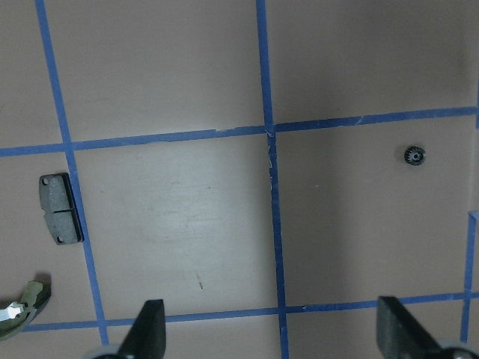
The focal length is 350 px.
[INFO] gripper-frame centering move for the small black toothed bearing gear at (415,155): 19 centimeters right, 6 centimeters up
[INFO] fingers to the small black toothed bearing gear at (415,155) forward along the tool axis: 25 centimeters
